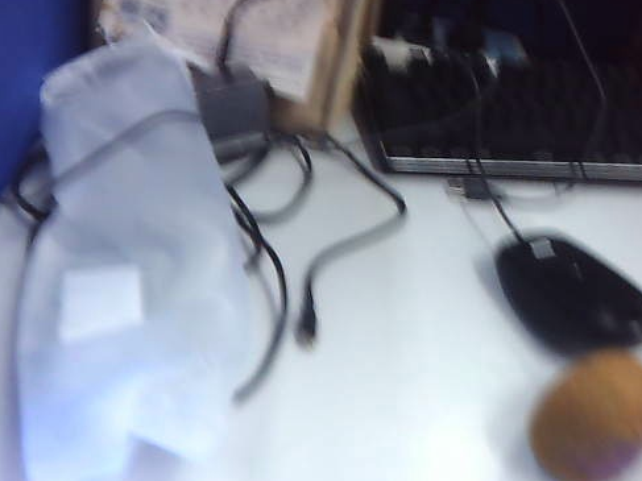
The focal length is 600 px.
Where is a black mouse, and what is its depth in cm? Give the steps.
Pixel: (580, 306)
Endpoints: (498, 253), (636, 343)
Apparent size = √((636 − 498)² + (343 − 253)²) = 165 px
Actual size ≈ 9.9 cm
Depth = focal length × actual size / apparent size = 600 × 9.9 / 165 = 36.0 cm
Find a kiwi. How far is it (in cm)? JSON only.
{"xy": [601, 414], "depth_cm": 26.6}
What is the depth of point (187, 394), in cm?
24.9
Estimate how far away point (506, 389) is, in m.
0.332
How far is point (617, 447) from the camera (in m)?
0.266
